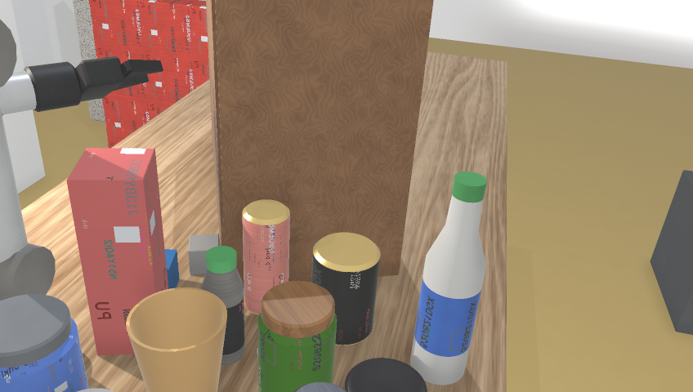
Query: Work out which of the box @ <118, 238> and the block @ <199, 251> is closer to the camera.
Result: The box.
Query: Identify whichever of the can @ <348, 282> and the spot at pixel <463, 200> lies farther from the camera.
Result: The can @ <348, 282>.
Query: Of the two, the spot at pixel <5, 339> and the spot at pixel <34, 153>, which one is farther back?
Result: The spot at pixel <34, 153>.
Query: need distance the can @ <348, 282> to the box @ <118, 238>
(in millimeters) A rough figure will do.
Result: 234mm.
